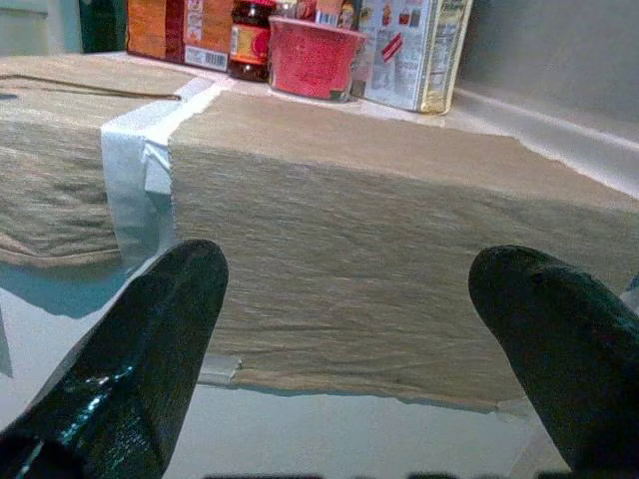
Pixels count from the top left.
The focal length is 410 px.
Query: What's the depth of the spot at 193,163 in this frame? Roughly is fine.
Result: Approximately 9 in.
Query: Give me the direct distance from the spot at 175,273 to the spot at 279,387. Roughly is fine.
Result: Just about 11 in.
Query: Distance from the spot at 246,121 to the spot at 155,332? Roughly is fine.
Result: I get 10 in.
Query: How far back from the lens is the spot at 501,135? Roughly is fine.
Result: Roughly 18 in.
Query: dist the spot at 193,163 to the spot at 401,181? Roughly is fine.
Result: Somewhere around 5 in.
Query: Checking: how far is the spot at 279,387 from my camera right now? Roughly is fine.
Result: I'd say 13 in.
